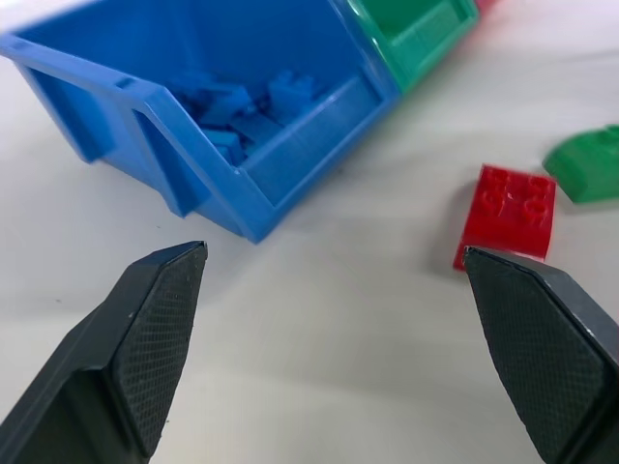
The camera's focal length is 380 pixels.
For this image, is the red block at (508, 211) less than 200 millimetres away from the camera? (yes/no)
Yes
depth check: the spot at (383, 221) beyond the spot at (134, 341)? (yes/no)
Yes
Please identify which of the spot at (165, 322) and the spot at (123, 167) is nearest the camera.
The spot at (165, 322)
Please tell me the depth of the spot at (585, 430) as seen from the camera.
60 millimetres
Which lies at the greater depth: the spot at (487, 324) or the spot at (553, 335)?
The spot at (487, 324)
